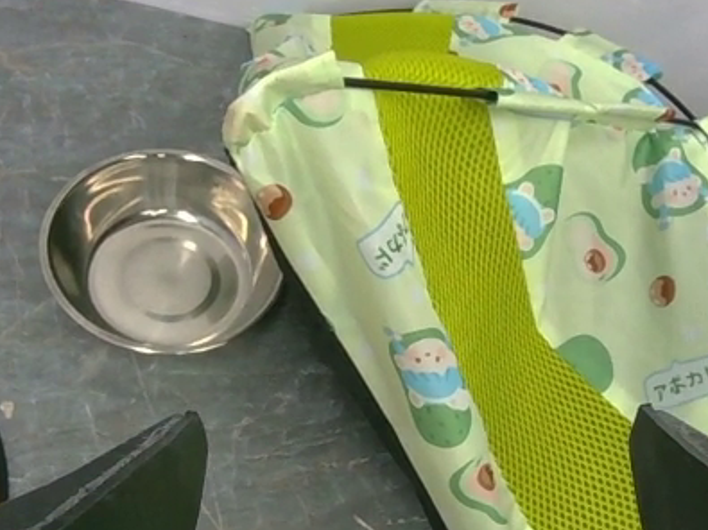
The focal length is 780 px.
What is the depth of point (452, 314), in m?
0.37
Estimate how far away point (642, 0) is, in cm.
58.3
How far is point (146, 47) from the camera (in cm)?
56.0
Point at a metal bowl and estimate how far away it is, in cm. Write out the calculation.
Location: (160, 269)
Endpoints: (112, 157), (197, 351)
Apparent size = sqrt((197 - 112)^2 + (351 - 157)^2) = 212 px
Physical size ≈ 13.0 cm
Distance = focal length * physical size / apparent size = 780 * 13.0 / 212 = 47.8 cm
